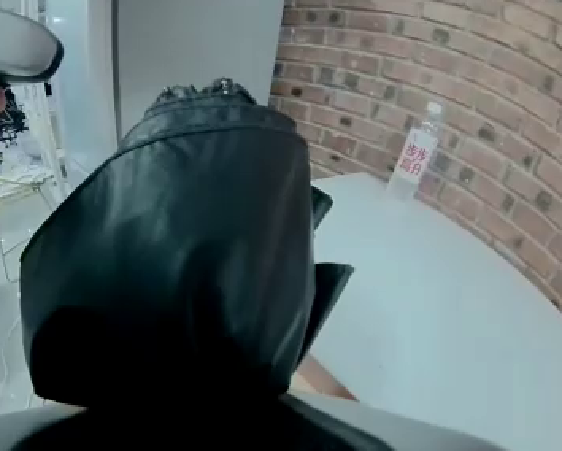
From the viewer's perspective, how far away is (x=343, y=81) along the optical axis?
675mm

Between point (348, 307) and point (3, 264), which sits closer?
point (348, 307)

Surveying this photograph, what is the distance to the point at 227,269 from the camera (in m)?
0.073

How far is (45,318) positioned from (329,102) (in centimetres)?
80.9

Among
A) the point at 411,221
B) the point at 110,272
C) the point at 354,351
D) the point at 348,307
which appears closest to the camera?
the point at 110,272

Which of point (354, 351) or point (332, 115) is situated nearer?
point (354, 351)

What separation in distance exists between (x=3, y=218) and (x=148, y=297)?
2151mm

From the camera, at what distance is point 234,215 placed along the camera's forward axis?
78mm

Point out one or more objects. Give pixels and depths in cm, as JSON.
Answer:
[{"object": "umbrella", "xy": [175, 251], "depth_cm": 6.8}]

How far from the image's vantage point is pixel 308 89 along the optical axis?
2.431 ft

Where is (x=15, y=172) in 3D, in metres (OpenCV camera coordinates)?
(-1.307, -0.361, 0.749)

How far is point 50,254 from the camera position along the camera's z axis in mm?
57

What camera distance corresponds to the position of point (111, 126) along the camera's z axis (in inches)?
15.64

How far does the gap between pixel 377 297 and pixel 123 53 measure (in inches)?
22.70

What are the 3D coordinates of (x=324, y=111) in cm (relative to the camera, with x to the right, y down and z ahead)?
(14.1, -34.2, 73.7)

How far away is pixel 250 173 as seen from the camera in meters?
0.084

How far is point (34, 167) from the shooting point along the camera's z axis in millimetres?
831

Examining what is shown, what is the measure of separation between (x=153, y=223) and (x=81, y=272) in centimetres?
3.0
